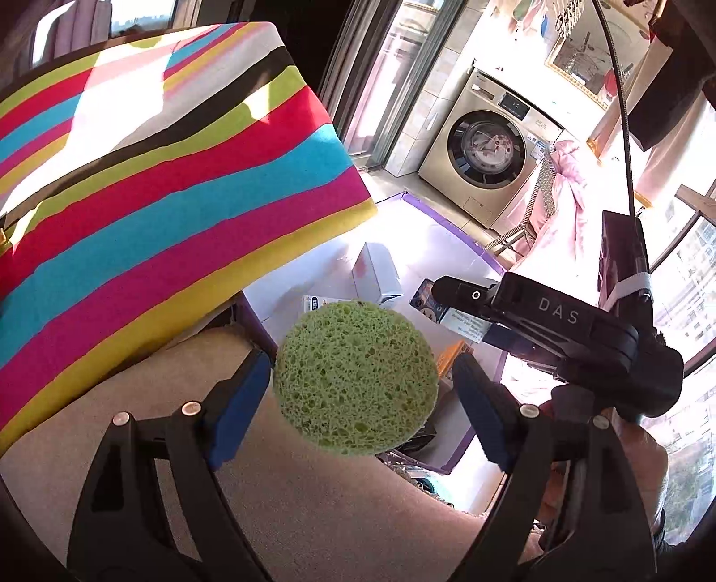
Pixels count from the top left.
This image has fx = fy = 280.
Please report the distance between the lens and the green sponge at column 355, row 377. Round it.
roughly 4 inches
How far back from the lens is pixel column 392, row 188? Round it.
roughly 59 inches
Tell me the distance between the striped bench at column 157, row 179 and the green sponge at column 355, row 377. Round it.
roughly 10 inches
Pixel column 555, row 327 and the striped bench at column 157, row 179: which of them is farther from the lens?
the striped bench at column 157, row 179
